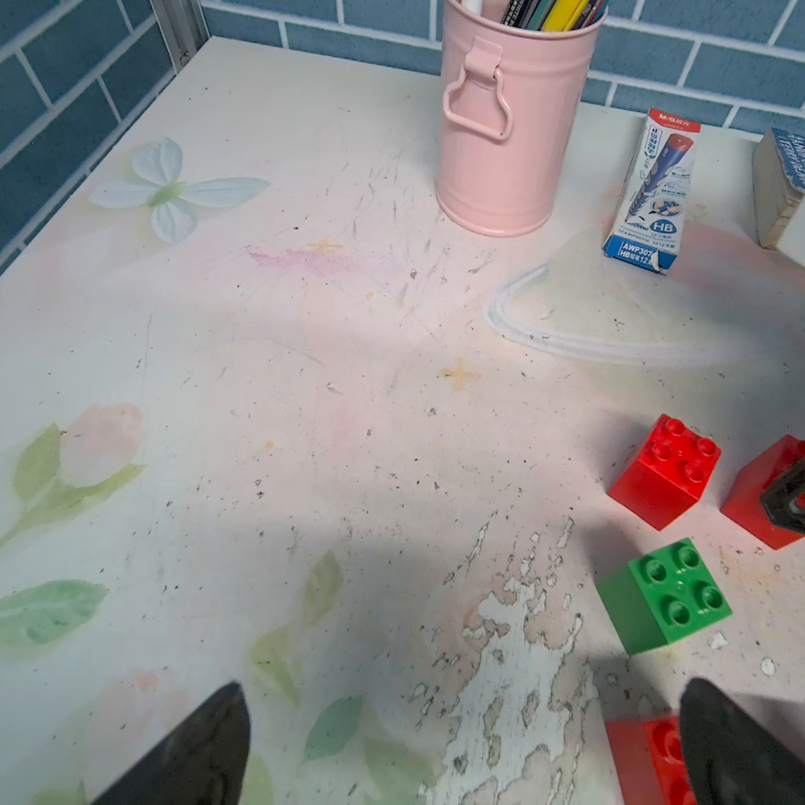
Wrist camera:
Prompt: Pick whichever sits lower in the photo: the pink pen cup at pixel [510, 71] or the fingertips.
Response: the fingertips

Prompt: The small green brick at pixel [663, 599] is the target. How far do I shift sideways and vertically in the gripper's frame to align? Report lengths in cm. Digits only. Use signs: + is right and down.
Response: (+8.0, +5.1)

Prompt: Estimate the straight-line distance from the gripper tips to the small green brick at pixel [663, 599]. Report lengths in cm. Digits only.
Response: 11.9

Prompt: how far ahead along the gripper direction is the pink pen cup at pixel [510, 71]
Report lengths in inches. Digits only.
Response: 9.8

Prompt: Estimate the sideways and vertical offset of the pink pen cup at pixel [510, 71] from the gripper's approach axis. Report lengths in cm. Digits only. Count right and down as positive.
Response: (+2.7, -14.2)

